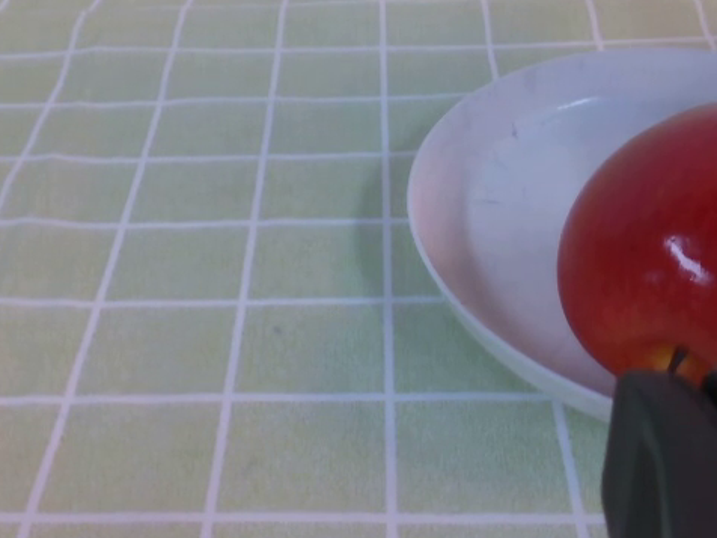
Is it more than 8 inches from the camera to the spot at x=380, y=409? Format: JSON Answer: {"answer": true}
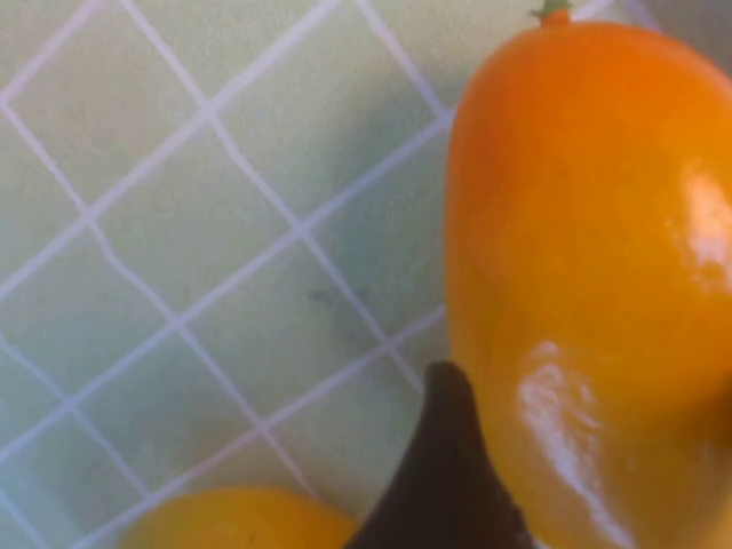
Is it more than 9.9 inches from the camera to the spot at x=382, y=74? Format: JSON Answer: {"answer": false}
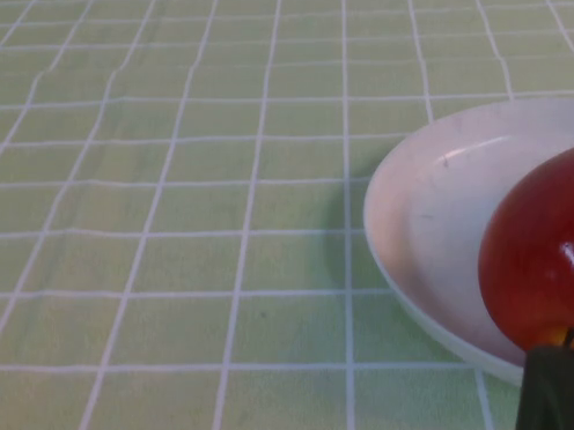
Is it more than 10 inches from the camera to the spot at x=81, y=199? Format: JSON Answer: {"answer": true}
